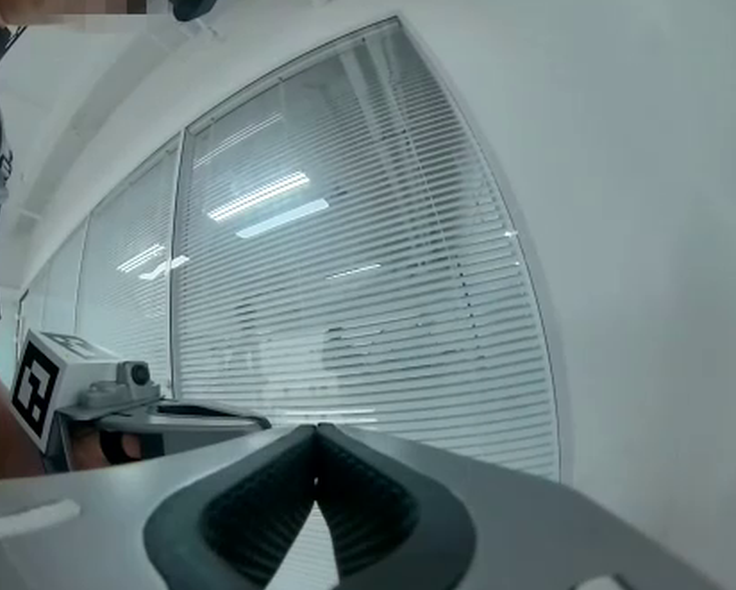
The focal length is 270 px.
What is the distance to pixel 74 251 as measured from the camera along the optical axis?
1.260 meters

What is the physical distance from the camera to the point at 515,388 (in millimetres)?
551

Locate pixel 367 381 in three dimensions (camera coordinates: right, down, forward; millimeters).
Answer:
(1, 203, 624)

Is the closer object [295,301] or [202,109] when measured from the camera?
[295,301]

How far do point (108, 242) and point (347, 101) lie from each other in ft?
4.868

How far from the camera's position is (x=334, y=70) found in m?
0.832

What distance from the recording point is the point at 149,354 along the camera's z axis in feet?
2.691

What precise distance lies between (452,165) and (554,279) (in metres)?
0.369

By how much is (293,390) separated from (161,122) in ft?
5.406

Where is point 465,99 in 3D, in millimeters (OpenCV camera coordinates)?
(299, -550, 672)

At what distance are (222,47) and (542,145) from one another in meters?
1.734

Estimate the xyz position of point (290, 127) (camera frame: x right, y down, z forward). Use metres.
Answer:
(-0.256, -0.593, 0.830)

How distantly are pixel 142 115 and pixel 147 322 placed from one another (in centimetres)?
156.9

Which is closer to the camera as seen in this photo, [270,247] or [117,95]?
[270,247]

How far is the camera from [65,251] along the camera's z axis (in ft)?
4.383

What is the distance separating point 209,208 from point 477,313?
941 millimetres

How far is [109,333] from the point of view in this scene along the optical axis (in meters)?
0.939

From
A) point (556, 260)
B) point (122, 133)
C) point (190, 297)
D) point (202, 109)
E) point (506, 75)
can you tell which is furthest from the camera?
point (122, 133)

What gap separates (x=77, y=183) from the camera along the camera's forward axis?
57.71 inches

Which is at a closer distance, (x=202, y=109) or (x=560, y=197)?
(x=560, y=197)

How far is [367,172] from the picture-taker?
2.367 feet

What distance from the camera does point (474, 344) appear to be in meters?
0.586

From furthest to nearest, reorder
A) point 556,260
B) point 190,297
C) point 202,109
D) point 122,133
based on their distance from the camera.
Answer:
1. point 122,133
2. point 202,109
3. point 190,297
4. point 556,260
